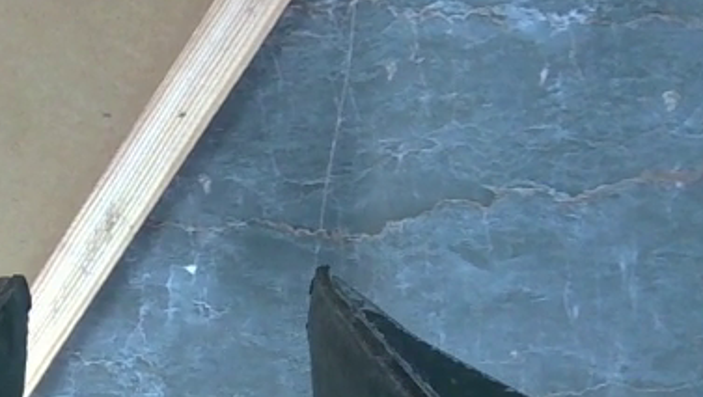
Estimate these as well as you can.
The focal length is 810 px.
Q: How much distance separates the camera from the rail near (228, 32)? A rough figure will do.
A: approximately 21 cm
Q: distance from camera to the spot at (226, 196)? A rough figure will do.
A: approximately 22 cm
Q: is the spot at (12, 314) nearer to camera compared to the spot at (554, 250)
Write 1 for yes and 0 for no.
A: 1
Q: Give the 3D distance separating the spot at (554, 250) and the rail near (228, 32). A rough figure will do.
A: approximately 11 cm
Q: What is the depth value of the spot at (219, 263)? A rough figure will do.
A: approximately 22 cm
Q: Quick check: how far is the spot at (219, 263) from the spot at (12, 314)? A rough figure will do.
A: approximately 10 cm
Q: Give me the range from the camera to the spot at (526, 176). A rough figure will do.
A: approximately 23 cm
